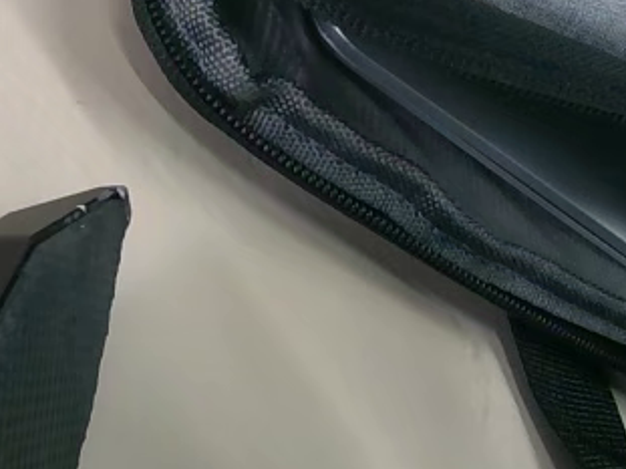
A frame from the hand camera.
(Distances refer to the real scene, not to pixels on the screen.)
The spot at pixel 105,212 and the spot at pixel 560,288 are 9.7 cm apart.
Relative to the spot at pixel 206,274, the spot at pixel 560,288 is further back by 3.8 cm.
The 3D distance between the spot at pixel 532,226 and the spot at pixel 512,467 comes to 4.4 cm.
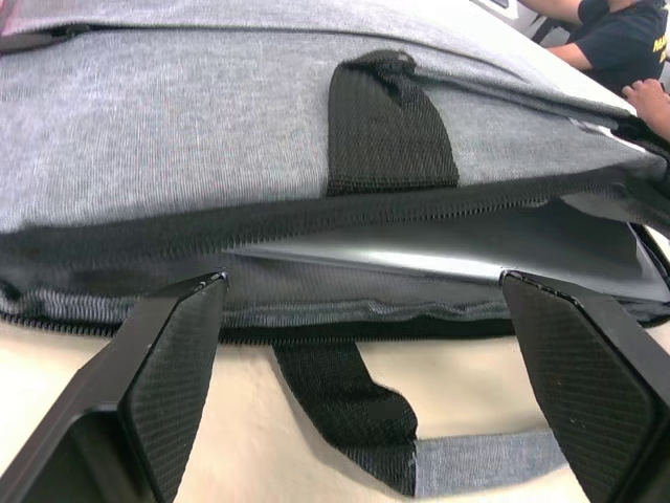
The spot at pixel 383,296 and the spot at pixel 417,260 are 1.9 cm apart.
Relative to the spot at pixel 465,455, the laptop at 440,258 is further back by 2.3 cm.
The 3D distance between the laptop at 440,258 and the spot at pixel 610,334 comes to 9.9 cm.
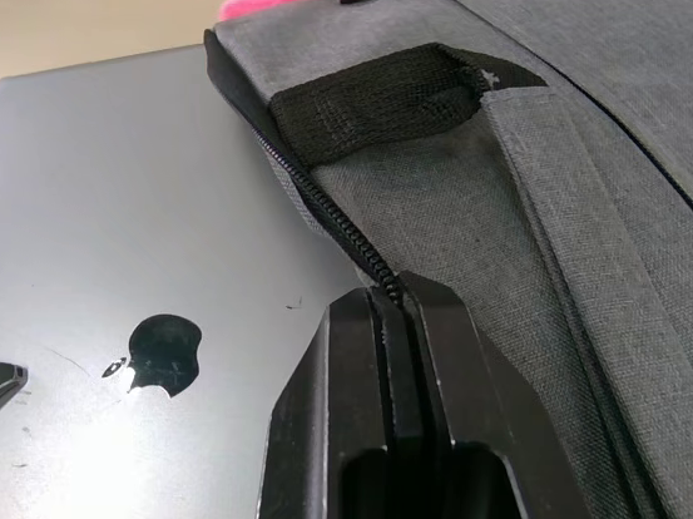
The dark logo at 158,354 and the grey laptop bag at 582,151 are 12.1 cm apart.
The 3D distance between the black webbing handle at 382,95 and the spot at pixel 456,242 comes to 4.3 cm.
